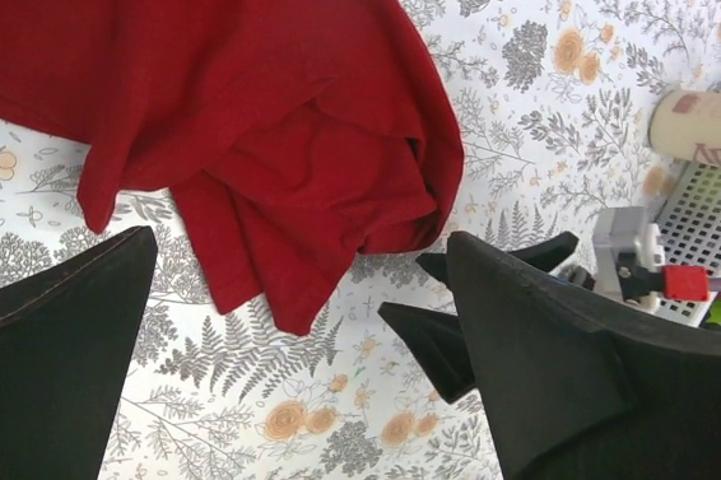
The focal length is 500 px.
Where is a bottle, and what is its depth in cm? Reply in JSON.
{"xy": [685, 126], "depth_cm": 53.8}
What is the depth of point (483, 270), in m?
0.120
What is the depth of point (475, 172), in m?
0.456
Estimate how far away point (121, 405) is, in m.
0.354
